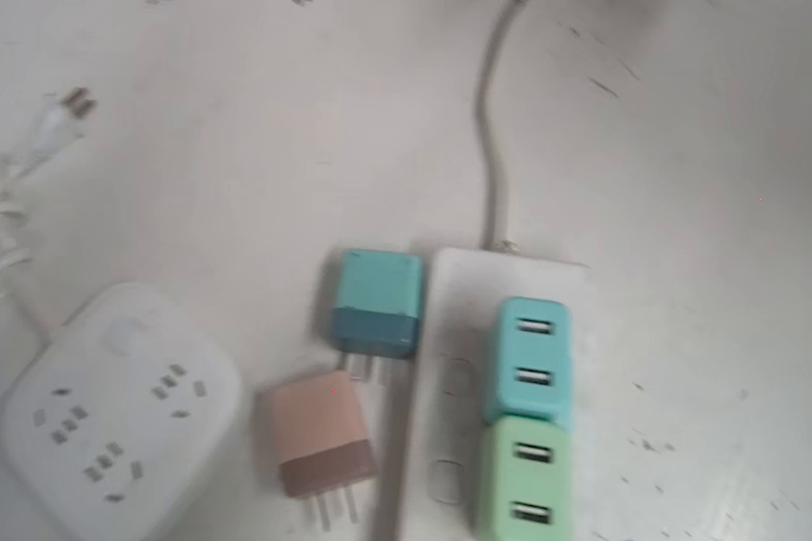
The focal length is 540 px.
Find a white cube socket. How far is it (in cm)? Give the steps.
Pixel: (124, 412)
Opposite edges: (44, 351), (195, 484)
Apparent size = √((195 − 44)² + (484 − 351)²) = 201 px
Real size ≈ 9.9 cm
Distance = focal length × real size / apparent size = 540 × 9.9 / 201 = 26.6 cm
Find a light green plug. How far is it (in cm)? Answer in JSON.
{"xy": [526, 483], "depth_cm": 17.9}
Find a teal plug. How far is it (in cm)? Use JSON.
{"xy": [530, 360], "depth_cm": 19.3}
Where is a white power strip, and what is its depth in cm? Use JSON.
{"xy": [439, 428], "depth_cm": 23.2}
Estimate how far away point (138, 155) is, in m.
0.341
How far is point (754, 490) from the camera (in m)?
0.238
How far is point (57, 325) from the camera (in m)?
0.302
